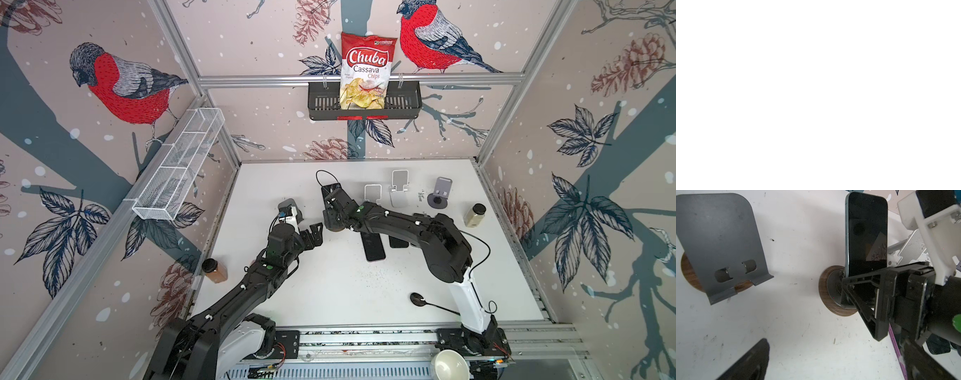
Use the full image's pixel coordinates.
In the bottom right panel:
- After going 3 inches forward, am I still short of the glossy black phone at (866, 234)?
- yes
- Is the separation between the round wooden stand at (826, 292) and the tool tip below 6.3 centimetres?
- no
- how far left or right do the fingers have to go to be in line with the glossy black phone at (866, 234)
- For the fingers to line up with the glossy black phone at (866, 234), the hand should shift 4.8 centimetres right.
